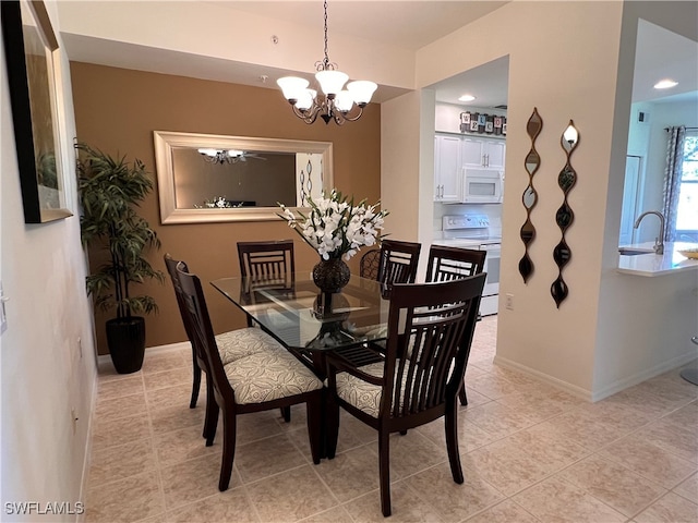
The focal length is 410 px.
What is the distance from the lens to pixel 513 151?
306cm

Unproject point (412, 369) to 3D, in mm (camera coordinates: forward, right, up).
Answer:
(1680, 262, -446)

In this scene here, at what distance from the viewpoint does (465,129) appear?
4.93 meters

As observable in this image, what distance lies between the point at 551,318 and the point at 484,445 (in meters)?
1.14

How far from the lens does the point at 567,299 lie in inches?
110

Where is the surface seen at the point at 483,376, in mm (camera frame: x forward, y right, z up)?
(3131, 1032, -881)

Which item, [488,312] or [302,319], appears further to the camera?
[488,312]

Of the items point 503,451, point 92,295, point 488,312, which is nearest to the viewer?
point 503,451

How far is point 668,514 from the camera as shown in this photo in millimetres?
1736

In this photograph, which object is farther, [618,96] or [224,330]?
[224,330]

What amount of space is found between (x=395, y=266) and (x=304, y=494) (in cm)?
179

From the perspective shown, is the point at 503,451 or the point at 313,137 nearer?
the point at 503,451

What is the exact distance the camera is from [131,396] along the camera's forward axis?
2.85 meters

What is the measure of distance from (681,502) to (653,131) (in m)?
5.61

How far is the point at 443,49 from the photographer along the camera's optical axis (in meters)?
3.65

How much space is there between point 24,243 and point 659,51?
4110 mm

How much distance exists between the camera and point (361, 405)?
1.80 metres

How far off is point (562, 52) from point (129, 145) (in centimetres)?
331

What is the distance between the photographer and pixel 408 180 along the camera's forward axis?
4191 mm

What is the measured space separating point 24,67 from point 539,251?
9.64 feet

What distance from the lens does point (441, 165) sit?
15.7ft

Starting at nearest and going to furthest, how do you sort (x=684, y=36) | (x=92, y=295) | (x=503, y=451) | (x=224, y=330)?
(x=503, y=451) → (x=684, y=36) → (x=92, y=295) → (x=224, y=330)

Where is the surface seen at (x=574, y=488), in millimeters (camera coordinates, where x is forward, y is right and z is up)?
(1890, 1041, -1051)
